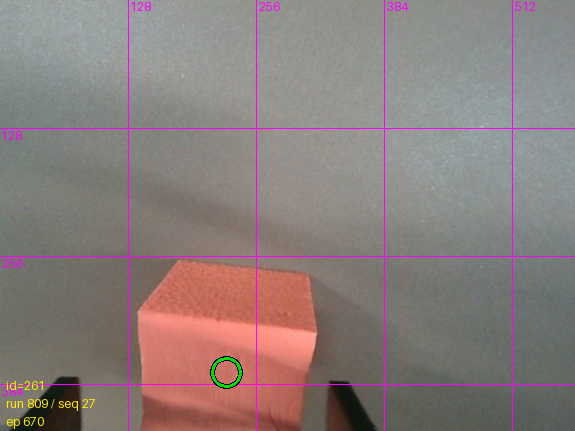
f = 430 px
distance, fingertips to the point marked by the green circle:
3.3 centimetres
